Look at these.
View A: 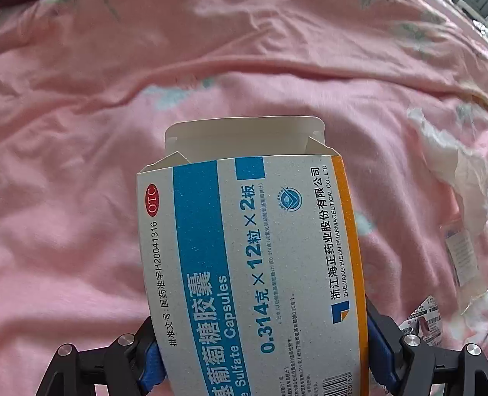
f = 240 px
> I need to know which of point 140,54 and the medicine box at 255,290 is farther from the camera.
I'd go with point 140,54.
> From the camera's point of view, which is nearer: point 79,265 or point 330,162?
Point 330,162 is closest.
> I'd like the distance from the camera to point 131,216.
Its depth is about 128 millimetres.
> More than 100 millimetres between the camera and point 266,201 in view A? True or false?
false
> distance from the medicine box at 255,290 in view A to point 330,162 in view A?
Approximately 54 millimetres.
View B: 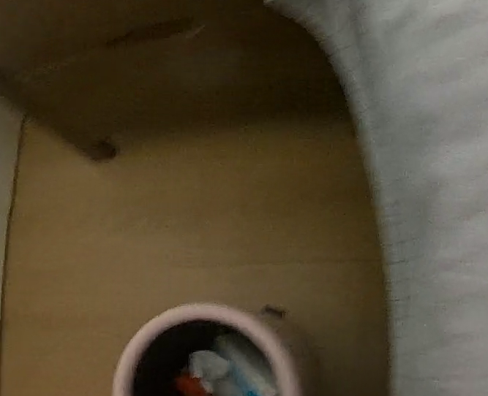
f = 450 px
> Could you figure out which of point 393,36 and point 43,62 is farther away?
That would be point 43,62.
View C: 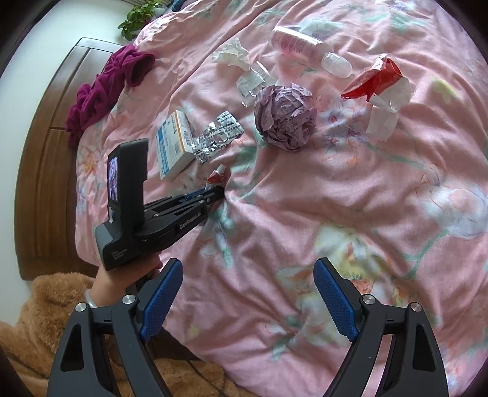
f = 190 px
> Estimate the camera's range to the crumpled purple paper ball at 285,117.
Estimated at 139 millimetres.
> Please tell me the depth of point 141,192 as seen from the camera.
The camera is 158 millimetres from point 141,192.
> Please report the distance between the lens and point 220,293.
Point 220,293 sits about 216 millimetres away.
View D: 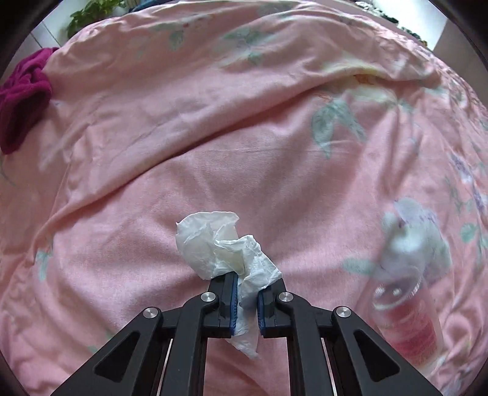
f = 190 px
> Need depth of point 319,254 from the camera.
101 millimetres or so.
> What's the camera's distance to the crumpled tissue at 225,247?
95 millimetres from the camera.
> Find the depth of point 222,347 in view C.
I'd say 213 millimetres.
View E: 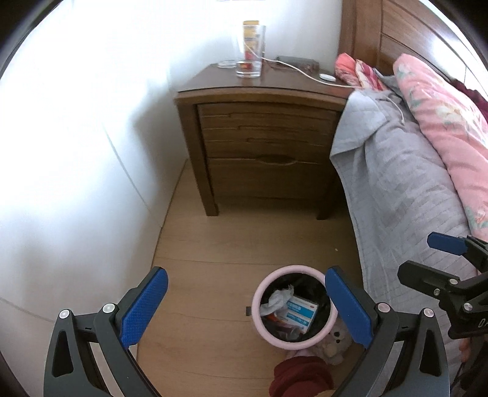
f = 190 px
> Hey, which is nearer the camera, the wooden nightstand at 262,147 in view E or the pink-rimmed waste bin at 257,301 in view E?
The pink-rimmed waste bin, I think.
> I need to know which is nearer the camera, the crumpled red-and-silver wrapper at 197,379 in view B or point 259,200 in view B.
The crumpled red-and-silver wrapper at 197,379 in view B, it seems.
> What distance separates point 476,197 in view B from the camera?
158 millimetres, roughly.
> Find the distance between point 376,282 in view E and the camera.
About 308 millimetres from the camera.
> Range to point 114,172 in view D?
Its depth is about 120 millimetres.
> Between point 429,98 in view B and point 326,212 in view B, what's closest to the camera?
Point 429,98 in view B.
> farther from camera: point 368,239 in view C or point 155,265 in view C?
That would be point 155,265 in view C.
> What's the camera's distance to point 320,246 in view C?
Point 320,246 in view C sits about 153 millimetres away.
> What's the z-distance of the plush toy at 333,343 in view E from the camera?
It's roughly 373 millimetres from the lens.
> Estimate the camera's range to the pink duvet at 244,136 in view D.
It's about 124 millimetres away.
